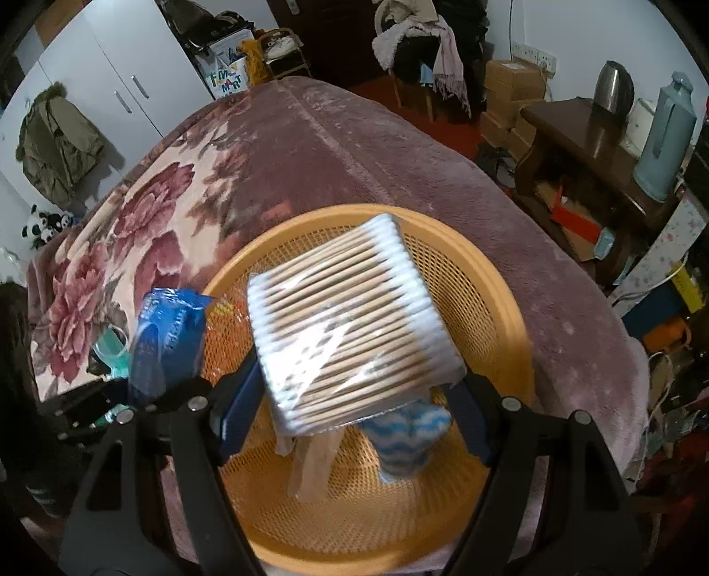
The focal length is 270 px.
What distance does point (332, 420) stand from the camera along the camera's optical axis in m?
0.08

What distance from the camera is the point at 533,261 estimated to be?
10.65 inches

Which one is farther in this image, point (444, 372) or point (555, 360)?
point (555, 360)

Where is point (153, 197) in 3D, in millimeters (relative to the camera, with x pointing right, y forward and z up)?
(-613, 656, 267)

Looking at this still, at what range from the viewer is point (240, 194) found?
0.47 metres

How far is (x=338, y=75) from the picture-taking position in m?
1.53

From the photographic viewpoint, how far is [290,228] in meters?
0.24

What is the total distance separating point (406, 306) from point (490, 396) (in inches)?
1.70

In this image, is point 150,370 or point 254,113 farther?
point 254,113

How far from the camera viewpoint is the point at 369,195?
0.35 metres

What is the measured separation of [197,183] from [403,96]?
144.5cm

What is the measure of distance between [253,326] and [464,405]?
0.09 m

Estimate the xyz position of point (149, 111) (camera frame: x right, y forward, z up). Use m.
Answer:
(-1.193, 1.049, 1.021)

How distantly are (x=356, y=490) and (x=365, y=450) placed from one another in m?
0.04

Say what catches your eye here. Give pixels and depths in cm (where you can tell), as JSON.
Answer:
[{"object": "metal kettle", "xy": [613, 87]}, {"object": "blue thermos", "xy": [662, 137]}, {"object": "blue-and-white striped cloth", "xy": [406, 436], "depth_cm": 15.6}, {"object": "green jacket", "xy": [53, 146]}, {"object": "chair", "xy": [379, 17]}]

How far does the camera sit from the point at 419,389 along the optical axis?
8.4 cm

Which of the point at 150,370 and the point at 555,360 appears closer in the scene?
the point at 150,370

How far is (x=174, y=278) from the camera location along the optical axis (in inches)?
16.47
